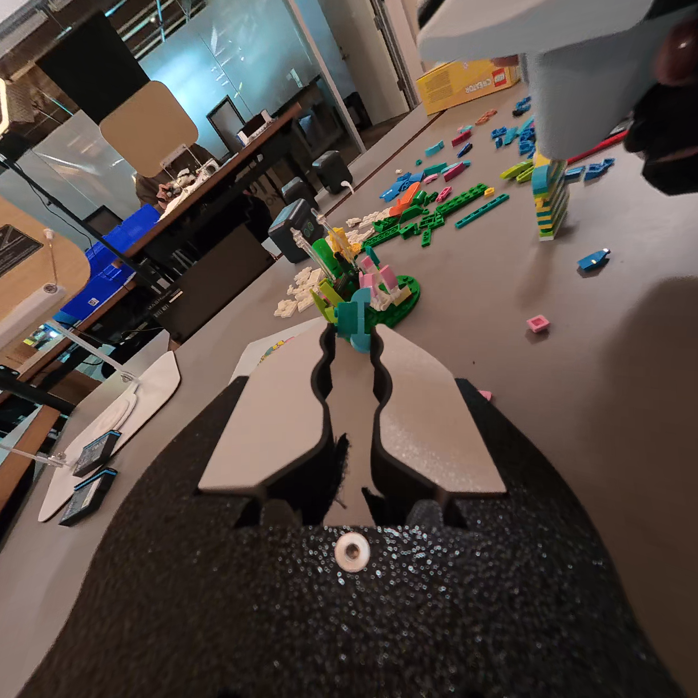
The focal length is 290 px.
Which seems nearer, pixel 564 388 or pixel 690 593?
pixel 690 593

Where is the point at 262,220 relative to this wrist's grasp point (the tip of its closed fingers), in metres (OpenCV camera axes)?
(-0.496, -0.729, 1.539)

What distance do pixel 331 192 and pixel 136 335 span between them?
6.623ft

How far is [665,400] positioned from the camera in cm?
11.5

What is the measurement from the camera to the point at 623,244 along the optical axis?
168 millimetres

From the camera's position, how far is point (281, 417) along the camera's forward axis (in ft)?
0.262

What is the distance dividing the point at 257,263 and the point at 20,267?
0.326 m

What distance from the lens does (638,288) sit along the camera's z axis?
14.8cm

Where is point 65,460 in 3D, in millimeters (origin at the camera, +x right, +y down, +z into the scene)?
(-382, 150, 394)

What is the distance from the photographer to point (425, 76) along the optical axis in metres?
0.516

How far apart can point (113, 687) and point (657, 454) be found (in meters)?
0.159

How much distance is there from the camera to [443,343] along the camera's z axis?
0.194 meters

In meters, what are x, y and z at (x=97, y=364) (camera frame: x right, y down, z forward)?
(-2.057, 0.123, 2.396)

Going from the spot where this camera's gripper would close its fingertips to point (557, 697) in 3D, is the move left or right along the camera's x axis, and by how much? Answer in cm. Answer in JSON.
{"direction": "right", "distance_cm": 2.6}

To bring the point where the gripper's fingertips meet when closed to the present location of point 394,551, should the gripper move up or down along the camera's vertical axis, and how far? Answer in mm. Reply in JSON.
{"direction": "down", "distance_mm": 44}

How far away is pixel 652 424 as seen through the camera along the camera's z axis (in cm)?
11.3

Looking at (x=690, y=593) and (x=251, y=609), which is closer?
(x=251, y=609)

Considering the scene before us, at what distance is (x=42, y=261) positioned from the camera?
37.5 cm

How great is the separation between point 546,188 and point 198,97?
4093 millimetres

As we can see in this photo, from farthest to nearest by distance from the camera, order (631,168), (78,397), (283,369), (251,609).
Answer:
(78,397)
(631,168)
(283,369)
(251,609)

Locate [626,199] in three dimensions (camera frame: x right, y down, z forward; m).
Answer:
(0.178, -0.095, 0.187)

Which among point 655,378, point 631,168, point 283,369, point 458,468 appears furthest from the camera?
point 631,168

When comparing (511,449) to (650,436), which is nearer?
(511,449)

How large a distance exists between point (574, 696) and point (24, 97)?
1.996 metres

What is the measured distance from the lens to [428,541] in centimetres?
5.1

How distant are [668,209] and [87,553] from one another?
499 mm

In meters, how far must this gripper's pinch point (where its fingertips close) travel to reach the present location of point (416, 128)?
0.601
